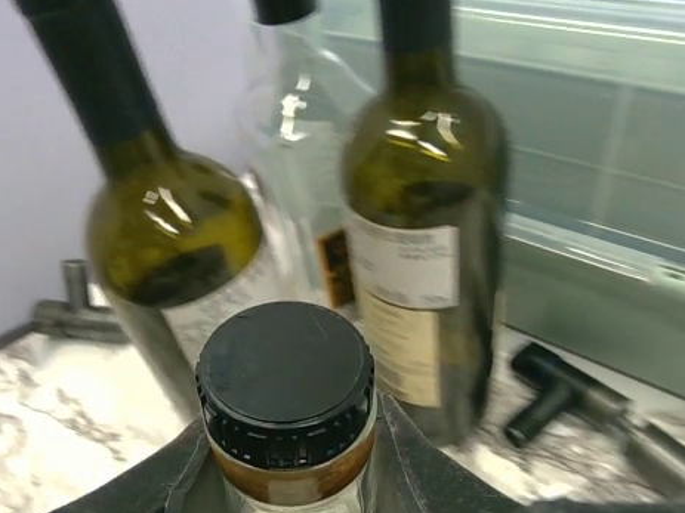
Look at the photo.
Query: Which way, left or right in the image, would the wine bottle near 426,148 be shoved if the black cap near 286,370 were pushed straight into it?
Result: Right.
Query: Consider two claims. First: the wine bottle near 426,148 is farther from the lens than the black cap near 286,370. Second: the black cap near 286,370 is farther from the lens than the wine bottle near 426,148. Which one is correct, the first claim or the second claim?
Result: The first claim.
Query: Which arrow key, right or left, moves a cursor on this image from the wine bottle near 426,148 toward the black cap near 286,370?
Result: Left.
